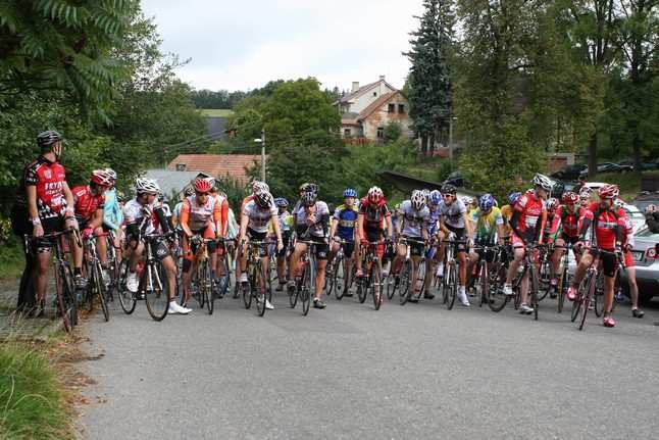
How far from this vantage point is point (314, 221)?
12547 millimetres

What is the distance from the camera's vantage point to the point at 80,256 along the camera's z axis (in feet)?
31.3

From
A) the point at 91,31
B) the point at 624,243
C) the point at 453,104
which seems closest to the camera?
the point at 91,31

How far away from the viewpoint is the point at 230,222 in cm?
1591

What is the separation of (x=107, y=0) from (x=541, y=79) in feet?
150

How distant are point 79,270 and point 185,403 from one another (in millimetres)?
3740

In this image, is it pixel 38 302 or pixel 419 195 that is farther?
pixel 419 195

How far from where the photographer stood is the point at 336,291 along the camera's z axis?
591 inches

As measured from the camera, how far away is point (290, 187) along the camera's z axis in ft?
220

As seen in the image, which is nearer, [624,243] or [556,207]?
[624,243]

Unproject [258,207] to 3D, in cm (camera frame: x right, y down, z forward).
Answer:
(-105, -18, 1231)

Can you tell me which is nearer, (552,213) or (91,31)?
(91,31)

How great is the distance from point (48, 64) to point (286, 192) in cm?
6018

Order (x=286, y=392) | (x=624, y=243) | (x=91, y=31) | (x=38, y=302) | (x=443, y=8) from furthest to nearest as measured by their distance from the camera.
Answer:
(x=443, y=8)
(x=624, y=243)
(x=38, y=302)
(x=286, y=392)
(x=91, y=31)

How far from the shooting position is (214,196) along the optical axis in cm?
1258

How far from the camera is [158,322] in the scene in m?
10.5

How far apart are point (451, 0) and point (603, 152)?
52.9 feet

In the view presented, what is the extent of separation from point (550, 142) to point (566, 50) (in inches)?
224

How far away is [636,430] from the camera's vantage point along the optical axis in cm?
579

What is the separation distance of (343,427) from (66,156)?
16816mm

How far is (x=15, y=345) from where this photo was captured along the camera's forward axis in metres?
6.41

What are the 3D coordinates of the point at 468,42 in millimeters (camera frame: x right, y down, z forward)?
(8077, -10296, 48375)

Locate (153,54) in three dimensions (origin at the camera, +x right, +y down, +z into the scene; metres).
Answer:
(-6.42, -6.03, 30.44)
